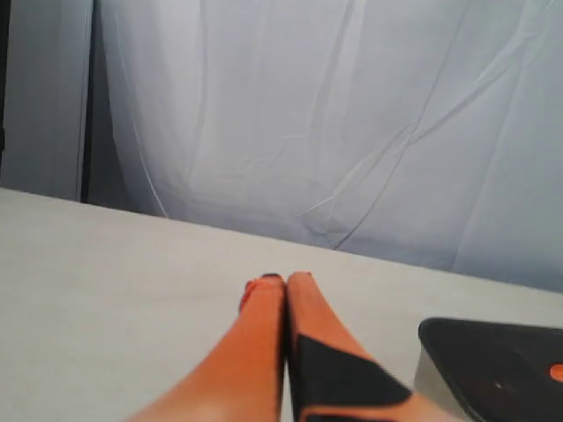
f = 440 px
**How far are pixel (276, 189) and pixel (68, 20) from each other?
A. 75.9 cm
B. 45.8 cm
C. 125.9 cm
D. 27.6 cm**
B. 45.8 cm

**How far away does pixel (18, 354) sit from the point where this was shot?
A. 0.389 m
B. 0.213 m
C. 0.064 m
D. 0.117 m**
A. 0.389 m

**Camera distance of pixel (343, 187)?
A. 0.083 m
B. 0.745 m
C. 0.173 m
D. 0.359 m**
B. 0.745 m

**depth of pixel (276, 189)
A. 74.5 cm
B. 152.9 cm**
A. 74.5 cm

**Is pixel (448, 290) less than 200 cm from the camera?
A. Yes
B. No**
A. Yes

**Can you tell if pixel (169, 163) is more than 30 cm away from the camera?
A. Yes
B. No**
A. Yes

